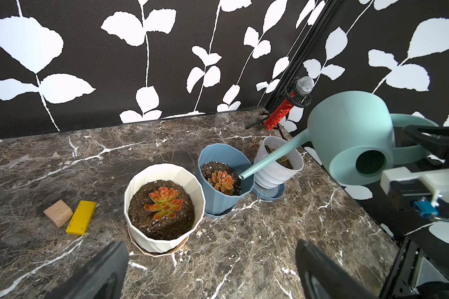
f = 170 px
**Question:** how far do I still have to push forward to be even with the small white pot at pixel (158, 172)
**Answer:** Approx. 23 cm.

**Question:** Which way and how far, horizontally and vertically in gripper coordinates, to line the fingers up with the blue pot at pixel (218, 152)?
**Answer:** To line the gripper up with the blue pot at pixel (218, 152) in its own frame, it should move 2 cm right and 12 cm down.

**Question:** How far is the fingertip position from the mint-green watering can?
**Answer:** The fingertips are 33 cm from the mint-green watering can.

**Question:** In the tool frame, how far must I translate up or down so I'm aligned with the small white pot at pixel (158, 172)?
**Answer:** The TCP, moving up or down in the tool frame to center on the small white pot at pixel (158, 172), needs to go 10 cm down.

